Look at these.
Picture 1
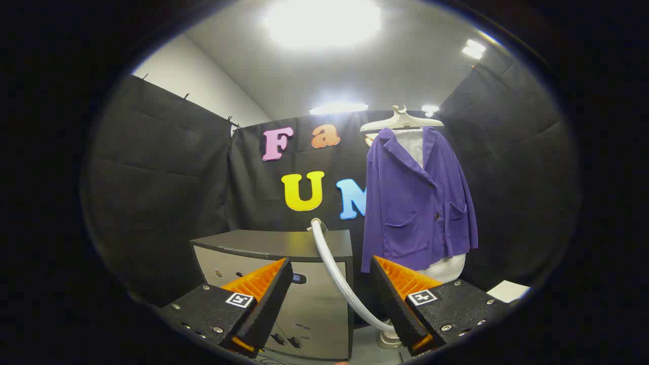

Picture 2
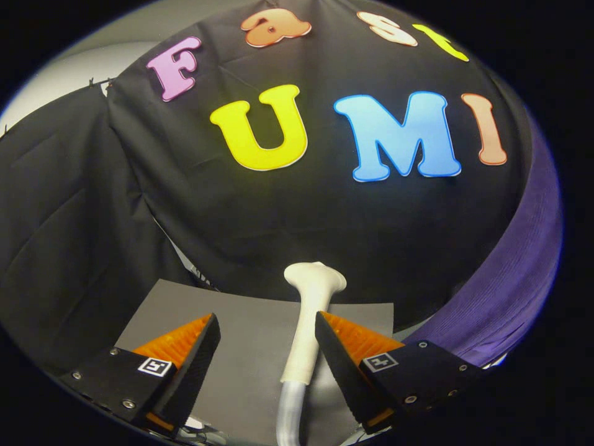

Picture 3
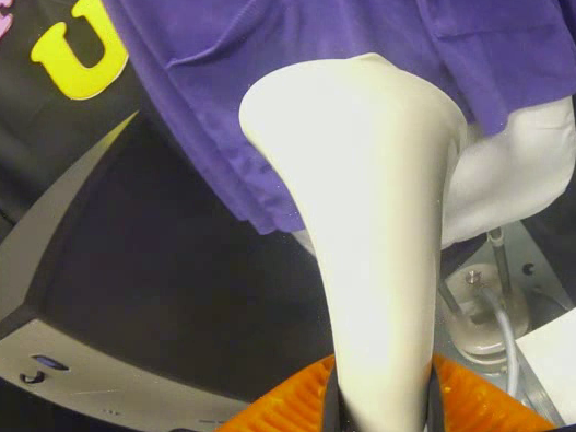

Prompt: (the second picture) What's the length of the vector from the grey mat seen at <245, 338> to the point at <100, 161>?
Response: 864mm

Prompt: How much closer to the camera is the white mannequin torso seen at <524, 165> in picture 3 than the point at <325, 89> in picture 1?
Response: 1912mm

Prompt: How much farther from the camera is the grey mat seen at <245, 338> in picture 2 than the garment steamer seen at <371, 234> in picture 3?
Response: 153mm

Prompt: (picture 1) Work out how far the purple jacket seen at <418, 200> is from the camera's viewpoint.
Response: 503mm

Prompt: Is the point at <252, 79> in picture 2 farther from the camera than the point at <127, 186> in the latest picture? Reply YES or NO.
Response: YES

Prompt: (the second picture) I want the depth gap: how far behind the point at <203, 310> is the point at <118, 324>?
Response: 201mm

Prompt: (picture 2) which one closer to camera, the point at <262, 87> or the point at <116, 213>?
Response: The point at <262, 87>

